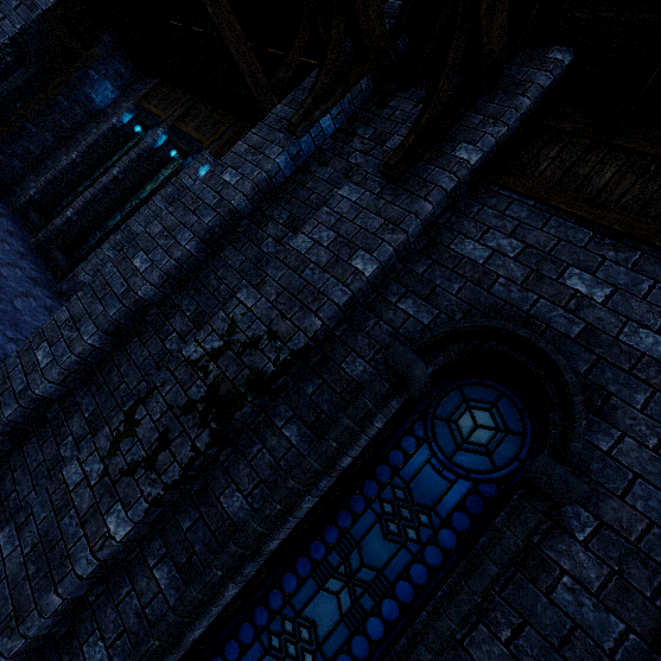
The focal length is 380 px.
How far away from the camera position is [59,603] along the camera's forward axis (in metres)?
3.11

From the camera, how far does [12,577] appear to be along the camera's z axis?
3.31 metres

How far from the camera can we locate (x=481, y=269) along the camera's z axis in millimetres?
3308

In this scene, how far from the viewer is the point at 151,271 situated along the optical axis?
4.39m

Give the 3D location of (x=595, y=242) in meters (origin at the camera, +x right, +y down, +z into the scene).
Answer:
(2.20, -0.73, 3.06)

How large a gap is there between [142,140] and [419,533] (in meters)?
14.2

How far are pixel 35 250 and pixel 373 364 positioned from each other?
13322mm

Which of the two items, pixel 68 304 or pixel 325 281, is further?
pixel 68 304

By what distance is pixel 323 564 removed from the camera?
3.21 meters

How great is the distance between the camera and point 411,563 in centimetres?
299

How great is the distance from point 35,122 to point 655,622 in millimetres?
19516

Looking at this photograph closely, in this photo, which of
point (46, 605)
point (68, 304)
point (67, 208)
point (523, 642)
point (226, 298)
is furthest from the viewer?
point (67, 208)

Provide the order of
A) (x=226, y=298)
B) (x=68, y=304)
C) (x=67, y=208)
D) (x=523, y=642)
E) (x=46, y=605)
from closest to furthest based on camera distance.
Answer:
(x=523, y=642) < (x=46, y=605) < (x=226, y=298) < (x=68, y=304) < (x=67, y=208)

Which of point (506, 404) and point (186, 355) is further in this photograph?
point (186, 355)

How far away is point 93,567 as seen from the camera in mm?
3137

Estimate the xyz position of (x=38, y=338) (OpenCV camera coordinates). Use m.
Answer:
(-3.42, 0.08, 4.57)

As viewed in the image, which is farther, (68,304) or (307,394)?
(68,304)

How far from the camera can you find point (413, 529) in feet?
10.1

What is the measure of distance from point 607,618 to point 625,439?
1.03 metres

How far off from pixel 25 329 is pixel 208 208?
582 cm

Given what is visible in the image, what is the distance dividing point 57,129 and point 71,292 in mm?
8257

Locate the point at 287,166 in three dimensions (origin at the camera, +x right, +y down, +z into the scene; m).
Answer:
(-0.52, -2.04, 4.65)

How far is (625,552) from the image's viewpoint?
7.39ft
